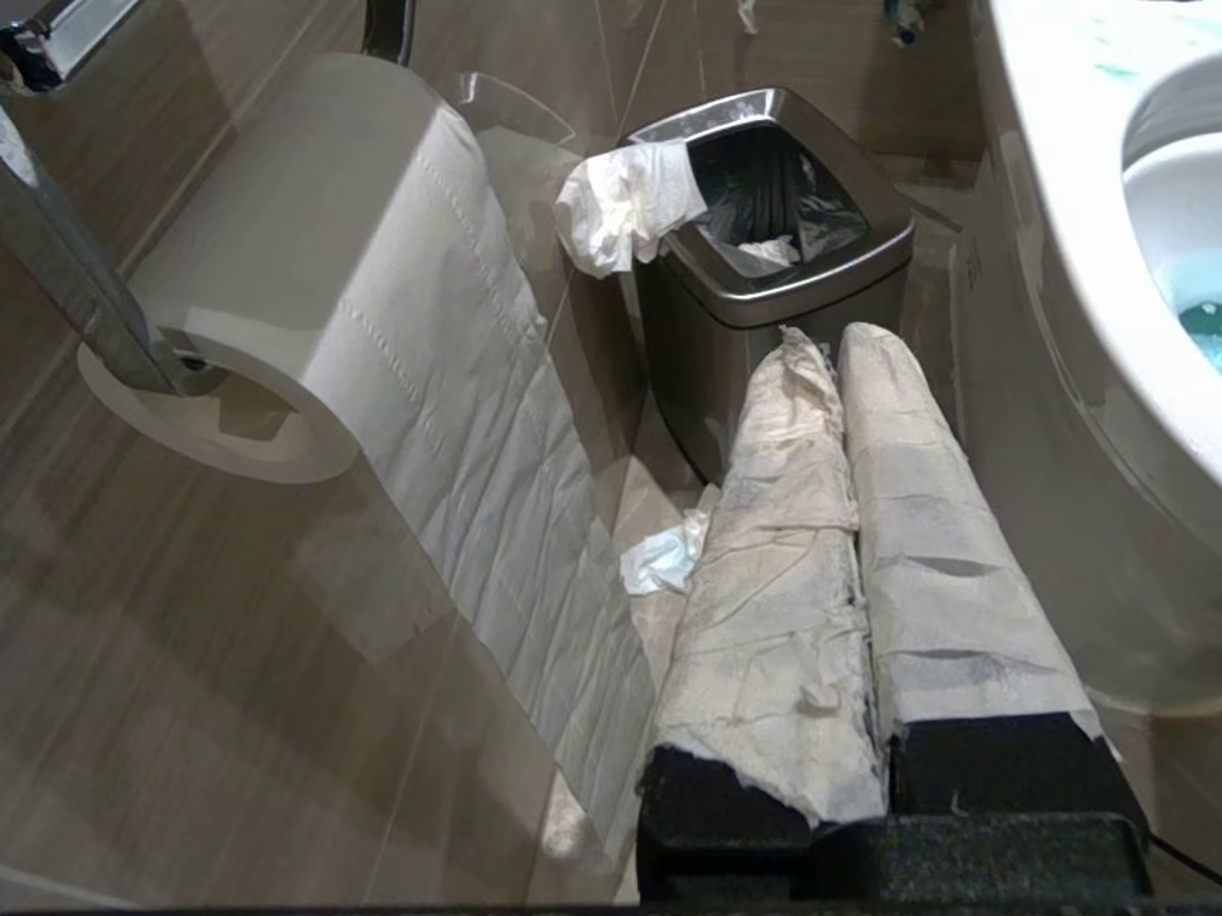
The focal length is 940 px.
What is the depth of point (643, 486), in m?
0.905
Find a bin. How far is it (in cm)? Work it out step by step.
Location: (791, 182)
Edge pixels: (644, 334), (860, 149)
Size in pixels = √((860 − 644)² + (334 − 149)²) = 284 px
Physical size ≈ 22.8 cm
Depth = focal length × physical size / size in pixels = 940 × 22.8 / 284 = 75.5 cm
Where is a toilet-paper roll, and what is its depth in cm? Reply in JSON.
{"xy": [333, 277], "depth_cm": 22.0}
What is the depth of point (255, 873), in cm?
36.0
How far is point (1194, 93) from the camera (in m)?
0.615
